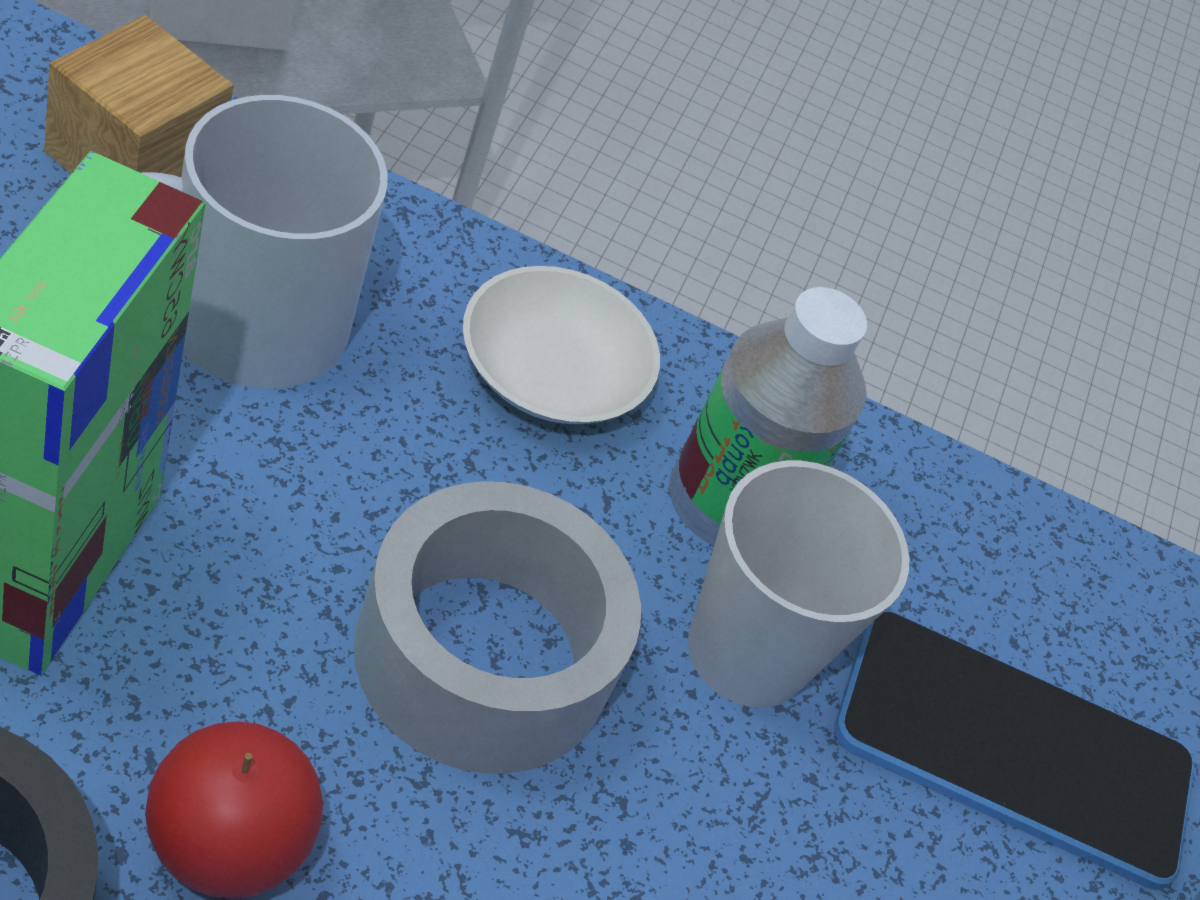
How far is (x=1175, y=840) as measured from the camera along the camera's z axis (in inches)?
31.04

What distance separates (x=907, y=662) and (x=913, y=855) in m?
0.086

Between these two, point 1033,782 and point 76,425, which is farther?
point 1033,782

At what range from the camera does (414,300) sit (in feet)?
2.855

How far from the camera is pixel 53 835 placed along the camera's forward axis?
0.620 metres

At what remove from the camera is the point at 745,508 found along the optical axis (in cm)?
76.0

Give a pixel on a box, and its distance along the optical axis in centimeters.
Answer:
[86, 389], 60.1 centimeters

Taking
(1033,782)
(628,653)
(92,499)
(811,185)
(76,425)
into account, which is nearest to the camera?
(76,425)

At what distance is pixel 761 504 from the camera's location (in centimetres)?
76.6

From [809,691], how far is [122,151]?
374 mm

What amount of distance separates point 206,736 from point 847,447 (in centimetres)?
35.5

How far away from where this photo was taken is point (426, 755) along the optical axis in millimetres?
729

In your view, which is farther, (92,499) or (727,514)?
(727,514)

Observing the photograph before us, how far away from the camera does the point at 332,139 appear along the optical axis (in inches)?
31.62

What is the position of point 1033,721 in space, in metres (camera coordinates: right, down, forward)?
(0.183, 0.115, 0.807)

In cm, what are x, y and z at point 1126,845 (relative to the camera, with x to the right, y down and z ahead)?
(21.5, 16.1, 78.0)

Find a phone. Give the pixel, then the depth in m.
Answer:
(1018, 749), 0.796 m

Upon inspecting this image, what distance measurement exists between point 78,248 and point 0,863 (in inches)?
8.51

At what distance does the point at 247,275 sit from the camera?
762 mm
